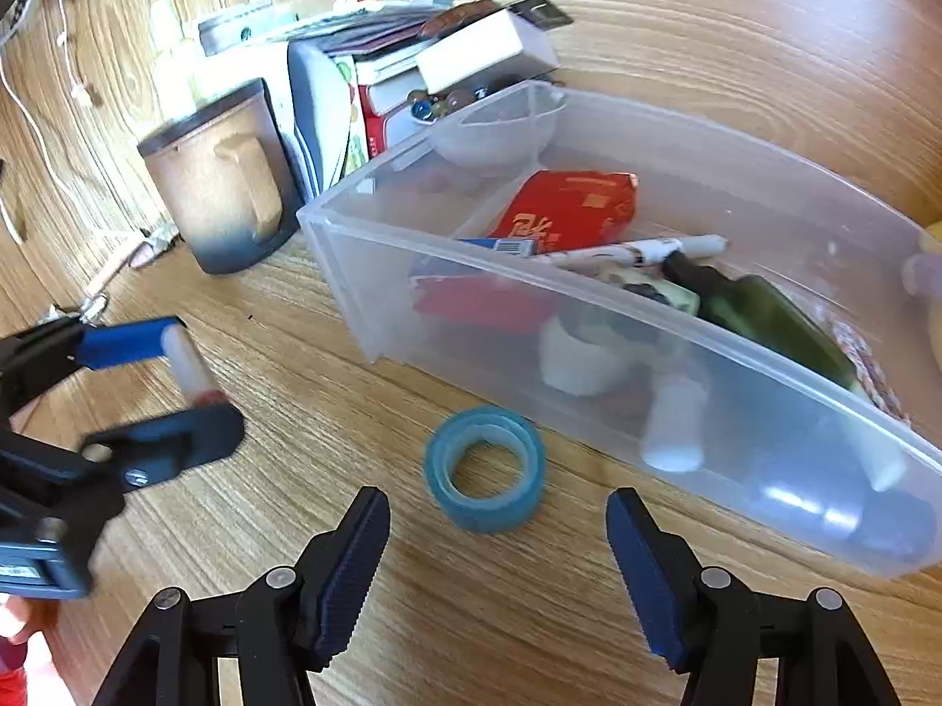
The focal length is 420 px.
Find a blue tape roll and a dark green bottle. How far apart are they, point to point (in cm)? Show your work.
Blue tape roll: at (489, 424), depth ≈ 13.9 cm
Dark green bottle: at (746, 306), depth ≈ 11.7 cm
Offset in the image plane ≈ 9.3 cm
Depth offset = 13.9 - 11.7 = 2.2 cm
Total distance = √(offset in the image plane² + depth offset²) = √(9.3² + 2.2²) = 9.6 cm
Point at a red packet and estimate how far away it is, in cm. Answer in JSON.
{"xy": [560, 210], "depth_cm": 17.9}
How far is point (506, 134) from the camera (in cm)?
18.7
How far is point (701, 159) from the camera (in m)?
0.17
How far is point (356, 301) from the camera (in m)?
0.14
